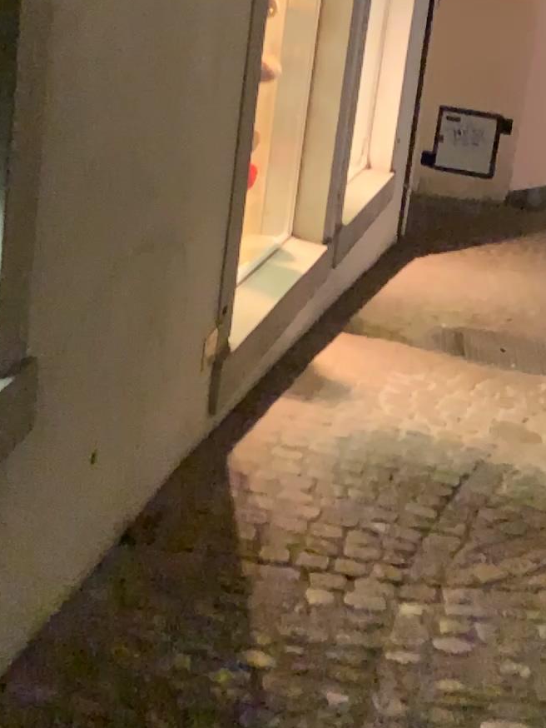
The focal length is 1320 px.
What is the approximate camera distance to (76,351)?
2.66m

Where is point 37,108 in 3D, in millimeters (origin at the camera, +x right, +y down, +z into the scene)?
(-387, -422, 2202)

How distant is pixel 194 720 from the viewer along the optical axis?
2.59 meters

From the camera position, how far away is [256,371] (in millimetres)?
4769

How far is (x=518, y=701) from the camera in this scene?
280cm

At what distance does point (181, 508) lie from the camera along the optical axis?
11.9ft

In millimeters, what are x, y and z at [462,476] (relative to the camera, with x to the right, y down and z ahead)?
(597, 357, 4165)

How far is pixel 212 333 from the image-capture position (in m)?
3.89

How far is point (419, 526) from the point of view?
3719mm

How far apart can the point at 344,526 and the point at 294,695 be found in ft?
3.13

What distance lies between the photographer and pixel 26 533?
2.55 meters

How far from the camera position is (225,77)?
3.50 metres

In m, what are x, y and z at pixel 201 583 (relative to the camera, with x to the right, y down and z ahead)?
(-0.17, 0.51, 3.19)
